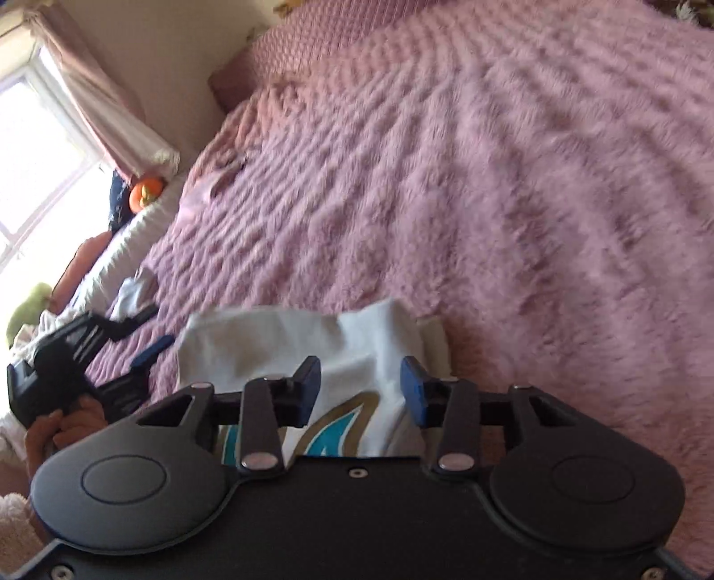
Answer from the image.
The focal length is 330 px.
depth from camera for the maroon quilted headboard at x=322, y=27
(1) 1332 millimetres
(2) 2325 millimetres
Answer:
1
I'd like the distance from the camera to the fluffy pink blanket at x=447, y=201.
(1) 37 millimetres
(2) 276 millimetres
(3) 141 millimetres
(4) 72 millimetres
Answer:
2
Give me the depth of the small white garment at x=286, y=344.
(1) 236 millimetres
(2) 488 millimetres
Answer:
1
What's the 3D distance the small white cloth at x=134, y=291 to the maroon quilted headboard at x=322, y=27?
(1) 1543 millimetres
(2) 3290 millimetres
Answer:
1
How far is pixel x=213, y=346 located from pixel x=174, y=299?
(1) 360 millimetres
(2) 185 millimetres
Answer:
1
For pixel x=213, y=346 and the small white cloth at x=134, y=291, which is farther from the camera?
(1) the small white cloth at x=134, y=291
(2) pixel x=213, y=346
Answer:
1
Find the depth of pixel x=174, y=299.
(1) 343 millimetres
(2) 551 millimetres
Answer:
2
